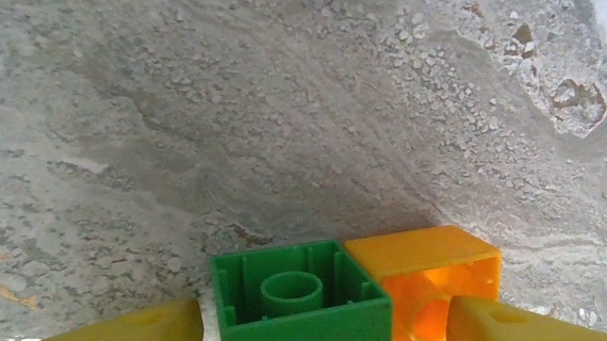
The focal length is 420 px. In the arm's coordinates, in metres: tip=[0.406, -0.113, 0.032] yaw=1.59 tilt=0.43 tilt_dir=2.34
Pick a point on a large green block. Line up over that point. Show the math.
Large green block: at (304, 318)
Where the gripper would land: (323, 321)
Gap right in the picture ≈ -0.009 m
Gap up in the picture ≈ 0.011 m
Picture right, in the arm's axes = (cos(yaw), sin(yaw)) = (cos(1.59), sin(1.59)) = (-0.019, 1.000)
Picture up, in the arm's axes = (-sin(yaw), cos(yaw)) = (-1.000, -0.019)
Move = gap right · picture right + gap up · picture up = -0.009 · (-0.019, 1.000) + 0.011 · (-1.000, -0.019) = (-0.011, -0.009) m
New position = tip + move = (0.406, -0.113) + (-0.011, -0.009) = (0.395, -0.122) m
Length of the move = √((-0.011)² + (-0.009)²) = 0.014 m
Lined up before moving (within 0.02 m)? 0.014 < 0.02, so yes
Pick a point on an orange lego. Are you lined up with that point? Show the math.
Orange lego: at (426, 266)
Where the gripper would land: (323, 321)
Gap right in the picture ≈ 0.021 m
Gap up in the picture ≈ 0.014 m
Picture right, in the arm's axes = (cos(yaw), sin(yaw)) = (cos(1.59), sin(1.59)) = (-0.019, 1.000)
Picture up, in the arm's axes = (-sin(yaw), cos(yaw)) = (-1.000, -0.019)
Move = gap right · picture right + gap up · picture up = 0.021 · (-0.019, 1.000) + 0.014 · (-1.000, -0.019) = (-0.014, 0.021) m
New position = tip + move = (0.406, -0.113) + (-0.014, 0.021) = (0.392, -0.092) m
Length of the move = √((-0.014)² + 0.021²) = 0.025 m
Lined up (within 0.02 m)? 0.025 ≥ 0.02, so no
